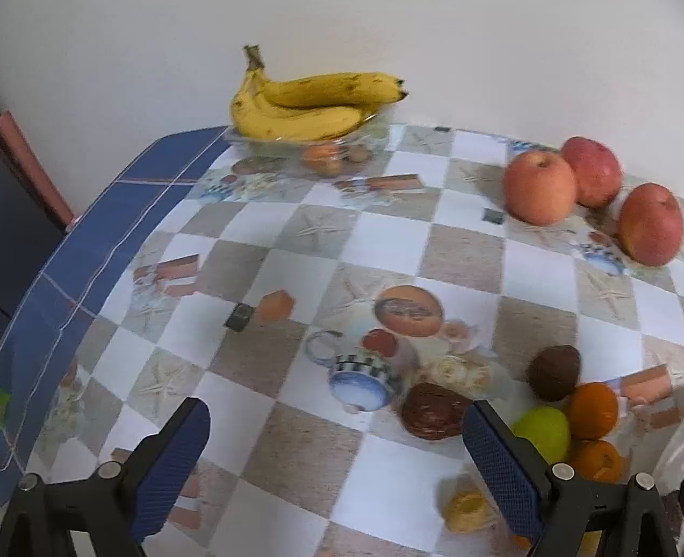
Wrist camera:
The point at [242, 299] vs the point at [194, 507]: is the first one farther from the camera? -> yes
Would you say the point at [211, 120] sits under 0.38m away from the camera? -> no
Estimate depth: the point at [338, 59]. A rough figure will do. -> I'd estimate 0.37m.
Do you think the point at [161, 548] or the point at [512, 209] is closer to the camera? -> Closer: the point at [161, 548]
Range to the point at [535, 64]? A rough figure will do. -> Approximately 0.28m.
